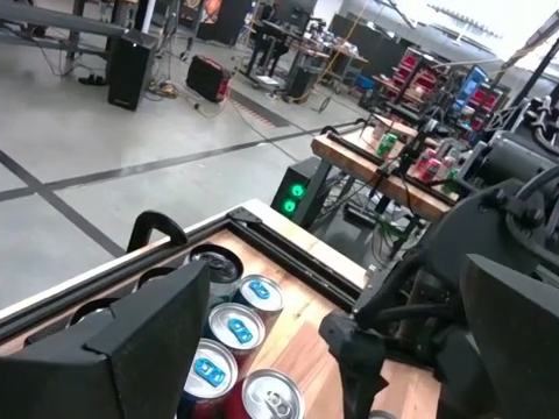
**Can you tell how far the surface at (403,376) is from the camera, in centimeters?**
around 62.8 cm

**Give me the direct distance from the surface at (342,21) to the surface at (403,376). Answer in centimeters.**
around 548.6 cm

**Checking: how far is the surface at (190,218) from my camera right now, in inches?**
around 94.7 in

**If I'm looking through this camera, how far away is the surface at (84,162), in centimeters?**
around 248.6 cm

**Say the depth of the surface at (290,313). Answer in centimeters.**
around 65.6 cm

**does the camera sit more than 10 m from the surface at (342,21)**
no

